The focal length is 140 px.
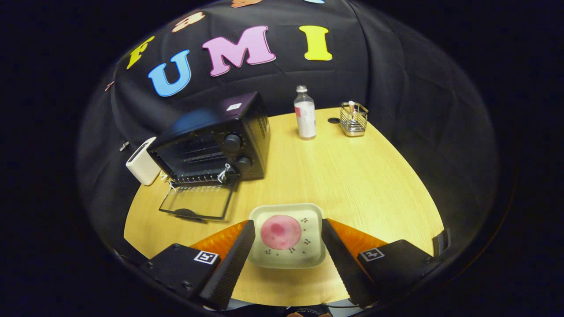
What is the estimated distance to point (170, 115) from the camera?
1.982ft

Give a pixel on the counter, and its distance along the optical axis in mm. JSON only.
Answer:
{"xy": [374, 185], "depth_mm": 289}

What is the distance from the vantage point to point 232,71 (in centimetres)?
53.6

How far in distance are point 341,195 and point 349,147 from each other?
0.620ft

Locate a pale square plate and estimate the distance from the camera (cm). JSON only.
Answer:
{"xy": [308, 255], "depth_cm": 20.6}

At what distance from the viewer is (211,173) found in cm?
37.2

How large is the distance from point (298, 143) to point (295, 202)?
0.774 ft

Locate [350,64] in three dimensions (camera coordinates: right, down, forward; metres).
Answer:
(0.369, -0.659, 0.565)

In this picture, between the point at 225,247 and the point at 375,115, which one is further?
the point at 375,115

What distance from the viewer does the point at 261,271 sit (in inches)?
7.56

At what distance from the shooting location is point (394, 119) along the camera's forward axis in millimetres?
681

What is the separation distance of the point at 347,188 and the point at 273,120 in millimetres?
483

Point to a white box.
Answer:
(141,167)

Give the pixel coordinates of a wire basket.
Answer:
[354, 119]

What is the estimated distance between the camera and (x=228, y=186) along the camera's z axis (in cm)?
35.9

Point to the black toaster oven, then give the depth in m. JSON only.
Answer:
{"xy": [220, 136], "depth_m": 0.262}

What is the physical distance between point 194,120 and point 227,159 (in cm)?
15.4

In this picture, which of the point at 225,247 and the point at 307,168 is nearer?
the point at 225,247

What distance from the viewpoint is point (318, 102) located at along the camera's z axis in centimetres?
74.4

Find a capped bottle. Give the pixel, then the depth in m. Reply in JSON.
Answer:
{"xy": [305, 114], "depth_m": 0.400}

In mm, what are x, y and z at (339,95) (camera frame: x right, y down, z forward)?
(308, -465, 719)

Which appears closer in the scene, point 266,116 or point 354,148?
point 354,148

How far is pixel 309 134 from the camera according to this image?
0.453 meters
